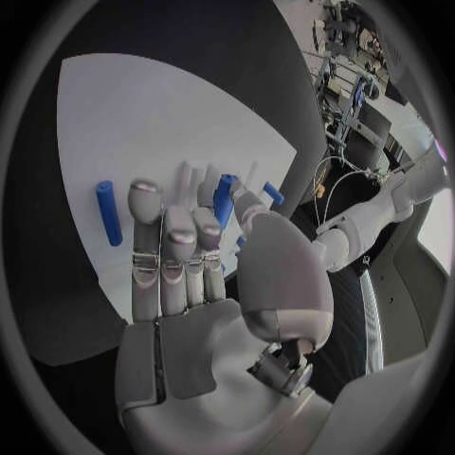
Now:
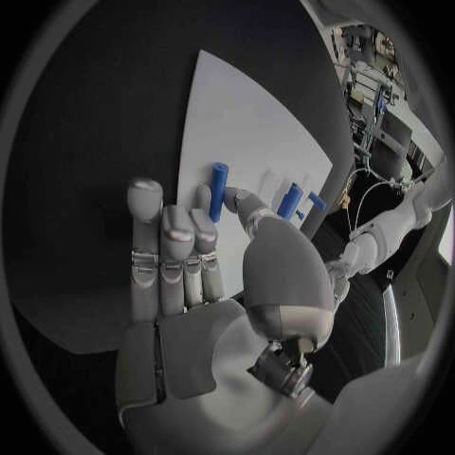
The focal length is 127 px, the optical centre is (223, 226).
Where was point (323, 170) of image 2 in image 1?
[285, 160]
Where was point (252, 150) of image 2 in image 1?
[148, 142]
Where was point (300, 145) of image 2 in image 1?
[235, 125]
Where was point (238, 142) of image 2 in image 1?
[124, 139]
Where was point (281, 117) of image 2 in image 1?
[190, 90]
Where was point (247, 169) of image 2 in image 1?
[148, 167]
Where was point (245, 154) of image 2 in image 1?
[138, 151]
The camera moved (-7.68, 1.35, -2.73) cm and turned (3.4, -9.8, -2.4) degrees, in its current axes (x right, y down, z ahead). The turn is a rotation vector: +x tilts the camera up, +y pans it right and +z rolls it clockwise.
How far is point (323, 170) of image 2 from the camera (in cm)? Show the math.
In image 1: (285, 160)
Lens distortion: too large to triangulate
Estimated depth ≈ 24.4 cm
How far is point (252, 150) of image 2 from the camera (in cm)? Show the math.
In image 1: (148, 142)
Lens distortion: too large to triangulate
Estimated depth ≈ 12.8 cm
